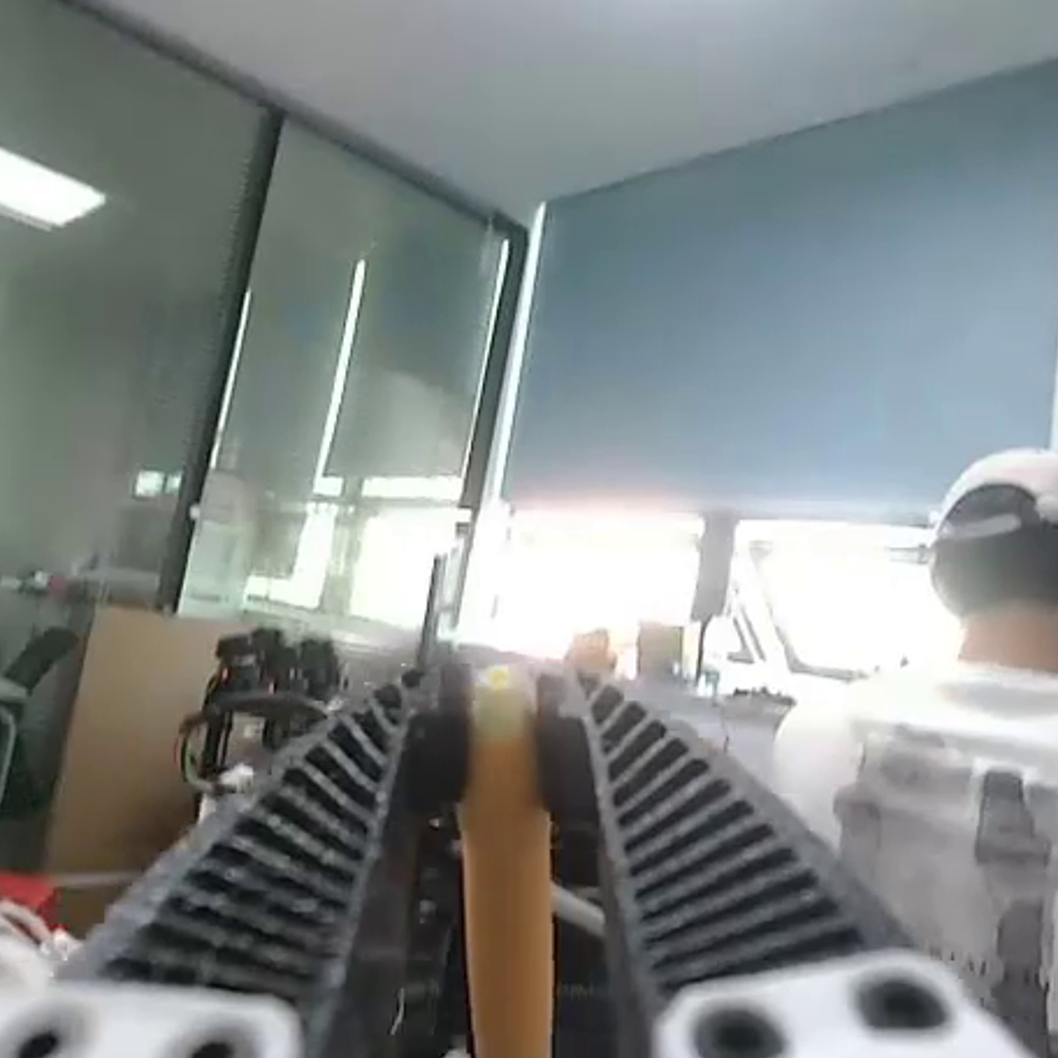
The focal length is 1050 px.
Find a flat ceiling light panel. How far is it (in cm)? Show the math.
Location: (10, 179)
Opposite edges: (0, 211), (22, 155)
Size in pixels = √((22 - 0)² + (211 - 155)²) = 60 px
Actual size ≈ 14.9 cm
Depth = focal length × actual size / size in pixels = 1050 × 14.9 / 60 = 260.8 cm
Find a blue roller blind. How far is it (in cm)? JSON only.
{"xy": [796, 305], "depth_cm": 259.1}
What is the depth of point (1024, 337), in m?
2.183
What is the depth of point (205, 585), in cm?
282.7
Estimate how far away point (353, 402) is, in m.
3.110
